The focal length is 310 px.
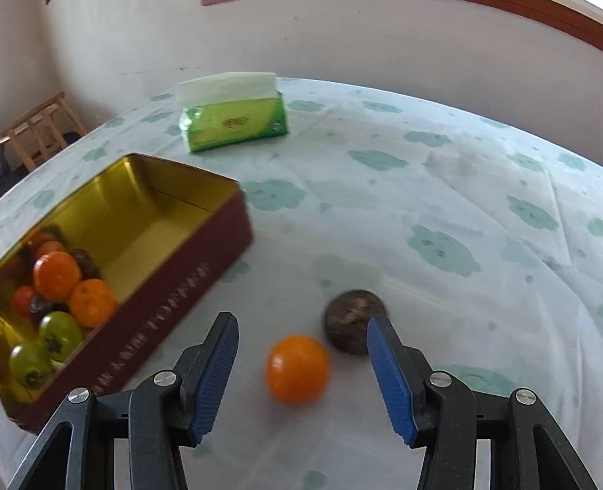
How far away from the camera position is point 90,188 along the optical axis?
0.847 ft

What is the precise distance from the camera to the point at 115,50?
1.146 m

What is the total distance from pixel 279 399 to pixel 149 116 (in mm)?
578

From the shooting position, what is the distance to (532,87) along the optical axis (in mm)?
485

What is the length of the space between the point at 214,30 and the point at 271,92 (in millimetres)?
771

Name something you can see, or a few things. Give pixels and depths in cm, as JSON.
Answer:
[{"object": "small round orange fruit", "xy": [299, 374], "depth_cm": 14.3}]

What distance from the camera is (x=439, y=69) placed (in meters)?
0.593

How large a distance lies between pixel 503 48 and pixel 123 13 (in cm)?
154.9

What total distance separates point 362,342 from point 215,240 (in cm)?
11.7

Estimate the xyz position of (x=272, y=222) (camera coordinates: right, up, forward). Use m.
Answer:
(-0.025, 0.020, 0.266)

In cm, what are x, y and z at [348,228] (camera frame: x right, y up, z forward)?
(3.9, 1.4, 25.6)

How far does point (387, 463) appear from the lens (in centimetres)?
12.8

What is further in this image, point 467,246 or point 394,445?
point 467,246

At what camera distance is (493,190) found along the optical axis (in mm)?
288

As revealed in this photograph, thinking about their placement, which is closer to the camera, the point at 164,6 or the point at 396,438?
the point at 396,438

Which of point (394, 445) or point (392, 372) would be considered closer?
point (392, 372)

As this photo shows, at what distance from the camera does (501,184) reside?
295mm

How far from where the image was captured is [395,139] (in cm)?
36.7
